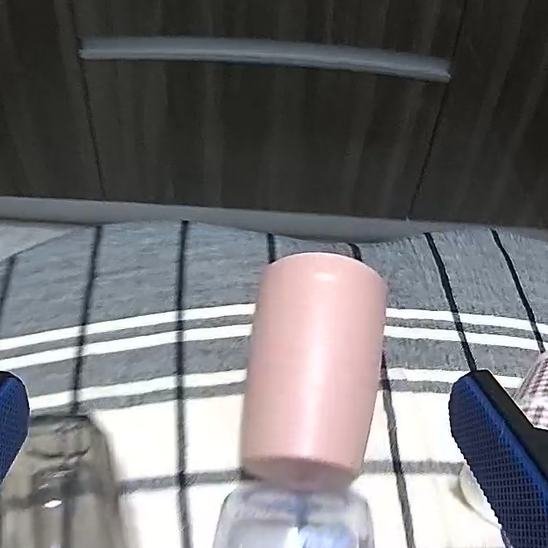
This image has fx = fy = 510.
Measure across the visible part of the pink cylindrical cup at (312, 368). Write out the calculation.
Real span ≈ 6.6 cm
Endpoints: (247, 363), (380, 375)
Span in pixels = √((380 − 247)² + (375 − 363)²) = 134 px
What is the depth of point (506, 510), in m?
0.075
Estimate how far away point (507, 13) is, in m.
0.647
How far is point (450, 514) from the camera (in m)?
0.226
